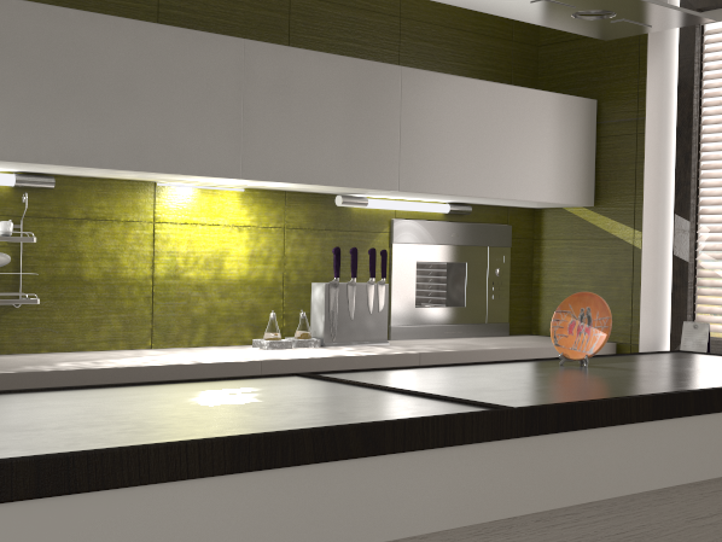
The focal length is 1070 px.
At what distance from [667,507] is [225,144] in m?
1.64

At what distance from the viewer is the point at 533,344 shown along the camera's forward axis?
4079mm

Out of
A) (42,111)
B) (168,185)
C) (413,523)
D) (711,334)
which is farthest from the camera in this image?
(711,334)

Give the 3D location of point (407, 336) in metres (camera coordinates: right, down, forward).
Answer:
(0.18, 0.25, 4.17)

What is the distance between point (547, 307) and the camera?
457cm

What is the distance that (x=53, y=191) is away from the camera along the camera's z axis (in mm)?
3254

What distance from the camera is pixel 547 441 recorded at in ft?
6.46

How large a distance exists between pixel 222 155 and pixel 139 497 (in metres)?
1.92

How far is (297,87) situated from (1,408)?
6.13 ft

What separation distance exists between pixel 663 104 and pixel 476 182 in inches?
35.9

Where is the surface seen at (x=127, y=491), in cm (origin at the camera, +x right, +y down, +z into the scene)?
(-31, 30, 143)

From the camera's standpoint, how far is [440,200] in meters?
4.22

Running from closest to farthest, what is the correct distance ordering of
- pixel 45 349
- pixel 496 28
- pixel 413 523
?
pixel 413 523 → pixel 45 349 → pixel 496 28

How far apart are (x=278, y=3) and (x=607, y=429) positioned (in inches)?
87.9

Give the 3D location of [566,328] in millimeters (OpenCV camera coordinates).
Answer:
(542, 153, 2829)

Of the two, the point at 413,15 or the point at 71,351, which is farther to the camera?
the point at 413,15

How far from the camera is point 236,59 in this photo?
327 cm

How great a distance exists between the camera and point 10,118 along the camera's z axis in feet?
9.26

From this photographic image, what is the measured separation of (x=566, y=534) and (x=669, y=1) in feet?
8.75

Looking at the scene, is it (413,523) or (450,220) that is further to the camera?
(450,220)

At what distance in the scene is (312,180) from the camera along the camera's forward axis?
3.46 meters

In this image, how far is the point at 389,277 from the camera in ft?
13.5

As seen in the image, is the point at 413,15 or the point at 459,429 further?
the point at 413,15
